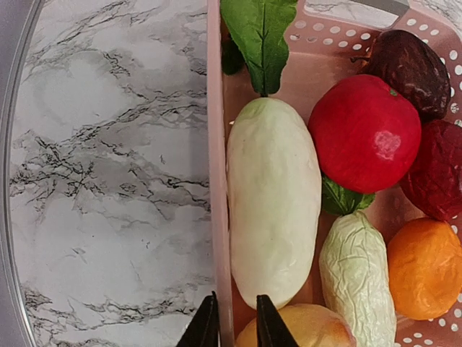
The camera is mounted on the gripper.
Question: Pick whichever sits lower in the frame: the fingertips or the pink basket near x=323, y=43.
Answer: the fingertips

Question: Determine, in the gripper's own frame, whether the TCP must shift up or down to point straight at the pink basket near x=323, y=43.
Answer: up

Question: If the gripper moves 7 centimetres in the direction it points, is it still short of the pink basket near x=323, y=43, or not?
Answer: yes

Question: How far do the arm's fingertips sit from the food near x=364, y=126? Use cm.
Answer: 10.9 centimetres

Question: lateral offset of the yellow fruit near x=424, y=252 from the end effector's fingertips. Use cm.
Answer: right: 12.8 centimetres

